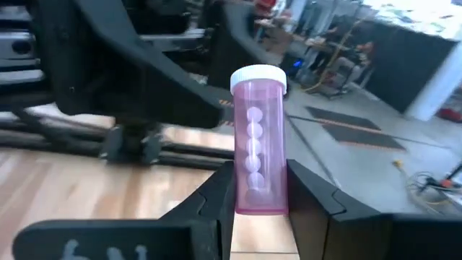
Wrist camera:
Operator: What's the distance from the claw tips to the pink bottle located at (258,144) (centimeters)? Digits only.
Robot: 1.6
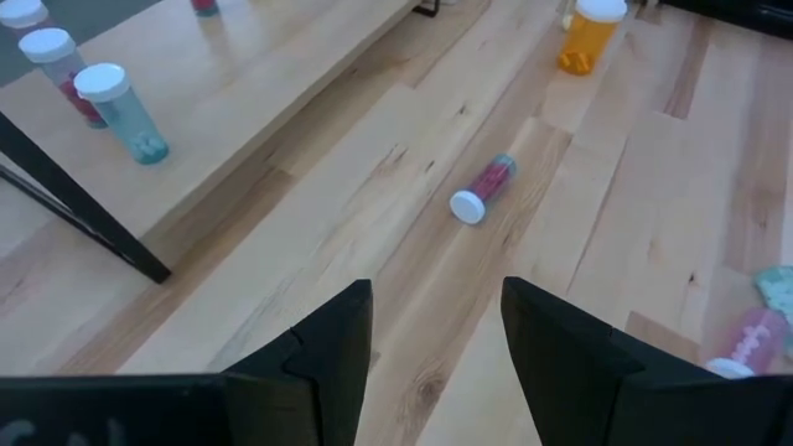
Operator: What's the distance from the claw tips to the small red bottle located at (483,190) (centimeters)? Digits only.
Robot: 21.1
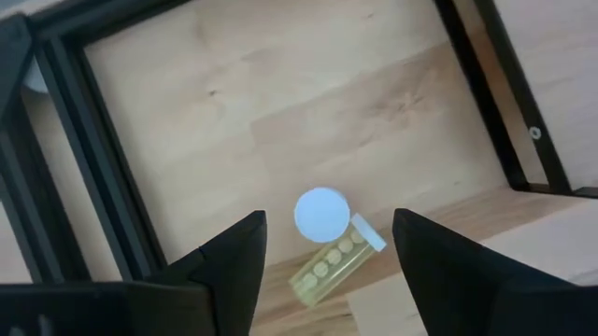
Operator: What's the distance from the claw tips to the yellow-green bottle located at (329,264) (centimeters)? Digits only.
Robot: 9.4
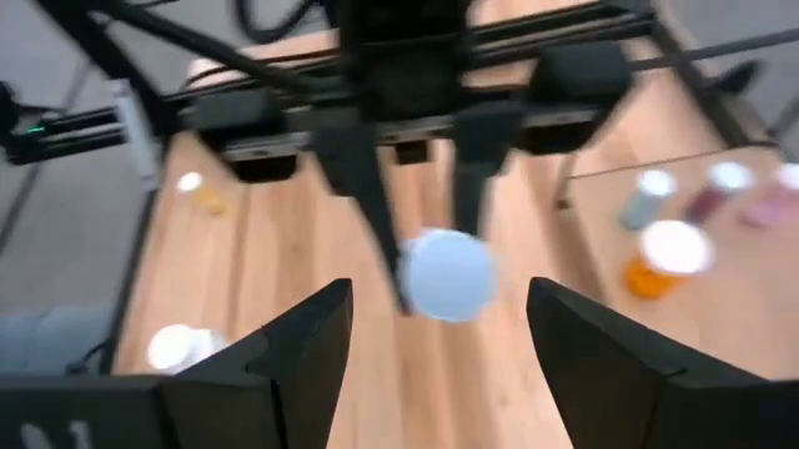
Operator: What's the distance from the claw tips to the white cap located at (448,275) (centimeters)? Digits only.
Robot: 0.7
